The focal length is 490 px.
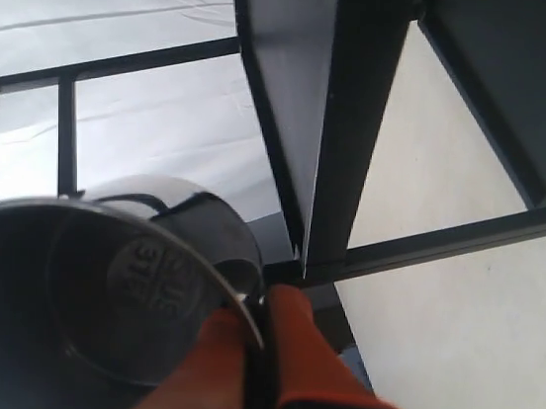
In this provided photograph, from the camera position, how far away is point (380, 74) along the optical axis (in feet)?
0.519

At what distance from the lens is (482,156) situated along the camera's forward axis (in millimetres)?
394

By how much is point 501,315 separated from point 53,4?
642mm

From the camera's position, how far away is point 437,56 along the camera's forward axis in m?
0.404

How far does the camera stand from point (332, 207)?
222 millimetres

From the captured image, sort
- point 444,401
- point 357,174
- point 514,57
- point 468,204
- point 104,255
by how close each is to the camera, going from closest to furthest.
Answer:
point 104,255
point 357,174
point 514,57
point 468,204
point 444,401

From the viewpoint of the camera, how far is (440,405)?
24.72 inches

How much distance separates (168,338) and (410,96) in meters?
0.413

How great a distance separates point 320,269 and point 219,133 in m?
0.563

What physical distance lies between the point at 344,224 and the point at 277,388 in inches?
6.21

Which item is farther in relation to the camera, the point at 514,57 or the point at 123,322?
the point at 514,57

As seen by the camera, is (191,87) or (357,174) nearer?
(357,174)

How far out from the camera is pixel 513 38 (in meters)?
0.312

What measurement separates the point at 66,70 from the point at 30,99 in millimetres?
415

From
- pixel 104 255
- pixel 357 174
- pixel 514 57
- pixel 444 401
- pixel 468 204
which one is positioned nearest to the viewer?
pixel 104 255

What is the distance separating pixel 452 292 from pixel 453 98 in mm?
208

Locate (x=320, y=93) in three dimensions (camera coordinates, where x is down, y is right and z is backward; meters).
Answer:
(-0.039, 0.017, -0.172)

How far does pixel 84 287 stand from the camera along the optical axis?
0.143 m

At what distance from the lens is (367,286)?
824mm

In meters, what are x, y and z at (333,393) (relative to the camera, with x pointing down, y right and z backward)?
(0.028, 0.009, -0.074)

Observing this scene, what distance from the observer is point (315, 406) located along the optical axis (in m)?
0.070

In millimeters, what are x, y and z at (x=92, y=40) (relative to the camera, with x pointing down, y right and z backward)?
(-235, -259, -696)

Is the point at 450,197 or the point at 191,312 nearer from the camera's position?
the point at 191,312
